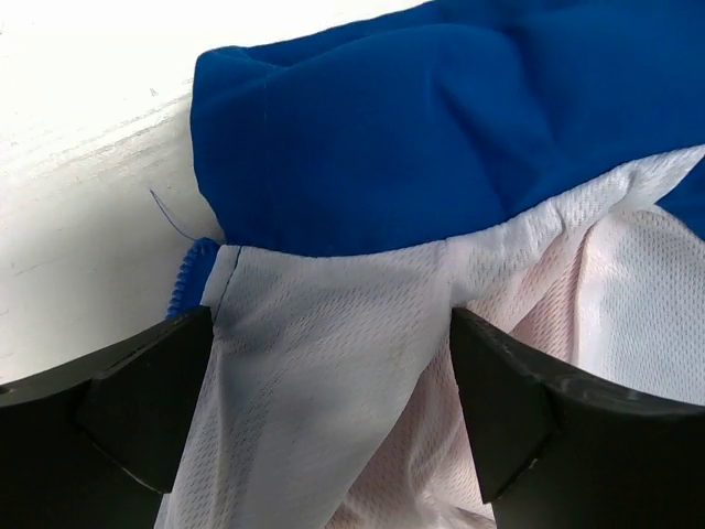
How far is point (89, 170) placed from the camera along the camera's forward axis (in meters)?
0.13

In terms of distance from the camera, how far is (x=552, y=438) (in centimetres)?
7.5

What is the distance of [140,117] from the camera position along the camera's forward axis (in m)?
0.13

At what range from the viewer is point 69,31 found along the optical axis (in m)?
0.12

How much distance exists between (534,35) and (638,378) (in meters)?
0.13

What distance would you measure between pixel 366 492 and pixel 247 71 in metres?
0.14

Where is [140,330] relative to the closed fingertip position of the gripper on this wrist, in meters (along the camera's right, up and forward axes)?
(-0.067, -0.005, 0.002)

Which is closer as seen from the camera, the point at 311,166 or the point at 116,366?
the point at 116,366

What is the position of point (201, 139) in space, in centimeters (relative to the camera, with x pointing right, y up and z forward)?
(-4.1, 3.7, 12.2)

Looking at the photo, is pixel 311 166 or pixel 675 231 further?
pixel 675 231

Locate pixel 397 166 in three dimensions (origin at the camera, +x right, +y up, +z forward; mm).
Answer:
(15, 28, 119)

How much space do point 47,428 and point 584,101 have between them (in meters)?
0.15

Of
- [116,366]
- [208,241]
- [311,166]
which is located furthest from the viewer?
[208,241]

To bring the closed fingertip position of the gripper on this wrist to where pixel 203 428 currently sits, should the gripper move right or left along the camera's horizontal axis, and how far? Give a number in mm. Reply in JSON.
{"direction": "left", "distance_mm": 38}

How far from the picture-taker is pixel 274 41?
0.437 feet

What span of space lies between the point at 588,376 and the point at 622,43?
0.10 meters

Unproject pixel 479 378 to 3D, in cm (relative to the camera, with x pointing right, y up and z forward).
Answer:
(3.6, -2.9, 11.6)

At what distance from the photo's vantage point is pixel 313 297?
126 millimetres

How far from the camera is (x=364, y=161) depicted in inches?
4.64

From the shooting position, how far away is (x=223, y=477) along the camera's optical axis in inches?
5.08

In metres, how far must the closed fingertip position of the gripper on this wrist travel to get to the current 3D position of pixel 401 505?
0.07

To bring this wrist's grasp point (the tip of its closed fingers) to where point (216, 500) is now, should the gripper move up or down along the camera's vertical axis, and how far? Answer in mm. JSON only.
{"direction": "down", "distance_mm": 53}

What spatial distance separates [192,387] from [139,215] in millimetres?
58

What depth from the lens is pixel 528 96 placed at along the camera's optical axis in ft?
0.41

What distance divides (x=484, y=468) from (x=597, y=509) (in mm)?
48

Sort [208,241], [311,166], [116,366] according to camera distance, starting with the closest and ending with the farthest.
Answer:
[116,366]
[311,166]
[208,241]
